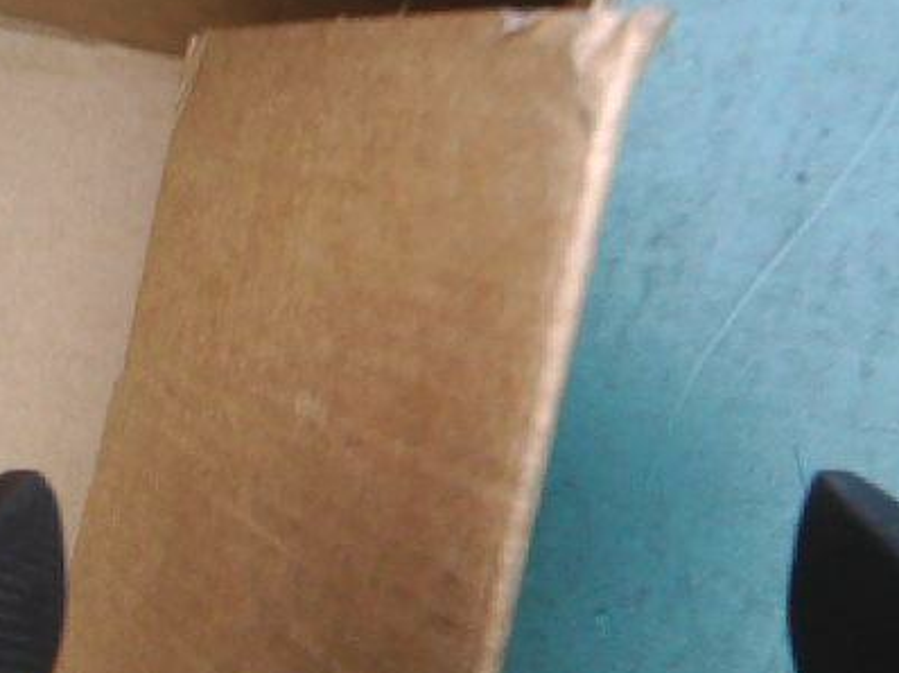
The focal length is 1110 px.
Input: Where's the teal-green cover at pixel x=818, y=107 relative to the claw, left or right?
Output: Pretty sure it's right.
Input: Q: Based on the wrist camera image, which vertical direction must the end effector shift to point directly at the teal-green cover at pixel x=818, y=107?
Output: It has to go up to point at the teal-green cover at pixel x=818, y=107.
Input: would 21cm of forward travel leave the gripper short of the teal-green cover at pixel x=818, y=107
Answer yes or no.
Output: No.
